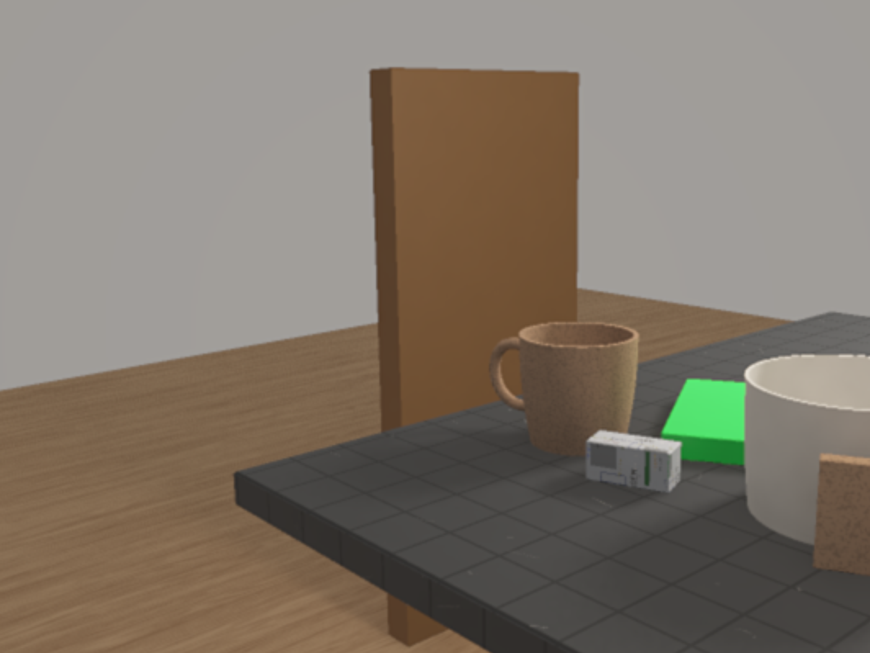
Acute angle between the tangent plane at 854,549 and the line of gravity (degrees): 0°
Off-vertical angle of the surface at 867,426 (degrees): 1°
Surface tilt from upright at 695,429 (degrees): 88°
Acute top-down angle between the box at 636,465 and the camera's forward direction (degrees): 60°
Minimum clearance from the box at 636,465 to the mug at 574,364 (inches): 0.9 in
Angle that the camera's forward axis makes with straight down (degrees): 78°
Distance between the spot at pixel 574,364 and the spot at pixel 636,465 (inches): 3.8 in
